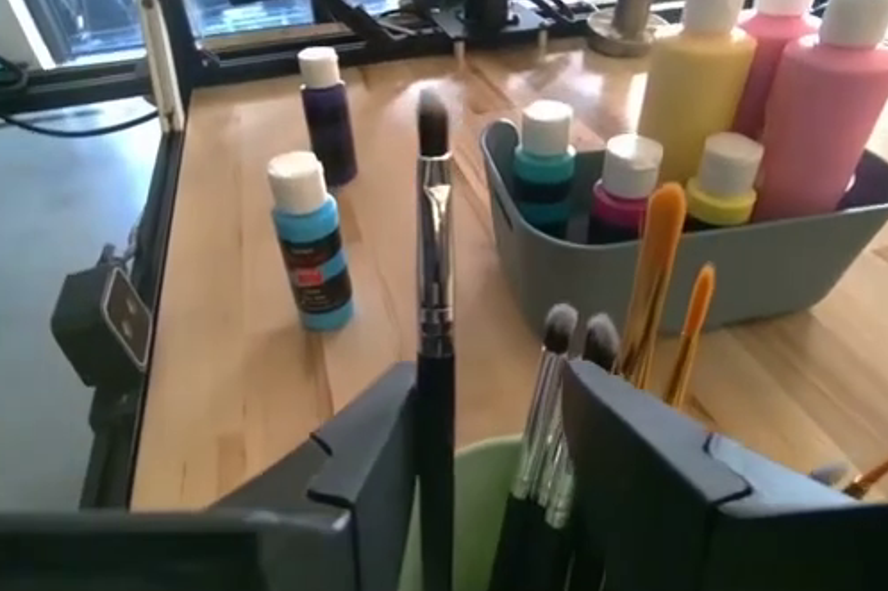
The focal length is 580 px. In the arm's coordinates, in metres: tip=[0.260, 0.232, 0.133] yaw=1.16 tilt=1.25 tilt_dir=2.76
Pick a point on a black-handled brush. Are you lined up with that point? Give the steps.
Black-handled brush: at (433, 245)
Where the gripper would land, going straight down: (509, 524)
Gap right in the picture: about -0.011 m
Gap up in the picture: about 0.004 m
Picture right, in the arm's axes = (cos(yaw), sin(yaw)) = (cos(1.16), sin(1.16)) = (0.399, 0.917)
Picture up, in the arm's axes = (-sin(yaw), cos(yaw)) = (-0.917, 0.399)
Move = gap right * picture right + gap up * picture up = -0.011 * (0.399, 0.917) + 0.004 * (-0.917, 0.399) = (-0.008, -0.008) m
New position = tip + move = (0.260, 0.232) + (-0.008, -0.008) = (0.252, 0.224) m
Distance to move = sqrt((-0.008)^2 + (-0.008)^2) = 0.011 m
Lined up (within 0.02 m)? 0.011 < 0.02, so yes
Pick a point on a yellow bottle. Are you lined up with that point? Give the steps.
Yellow bottle: at (697, 68)
Where the gripper would land, going straight down: (509, 524)
Gap right in the picture: about 0.109 m
Gap up in the picture: about 0.211 m
Picture right, in the arm's axes = (cos(yaw), sin(yaw)) = (cos(1.16), sin(1.16)) = (0.399, 0.917)
Picture up, in the arm's axes = (-sin(yaw), cos(yaw)) = (-0.917, 0.399)
Move = gap right * picture right + gap up * picture up = 0.109 * (0.399, 0.917) + 0.211 * (-0.917, 0.399) = (-0.150, 0.184) m
New position = tip + move = (0.260, 0.232) + (-0.150, 0.184) = (0.110, 0.416) m
Distance to move = sqrt((-0.150)^2 + 0.184^2) = 0.237 m
Lined up (within 0.02 m)? 0.237 >= 0.02, so no
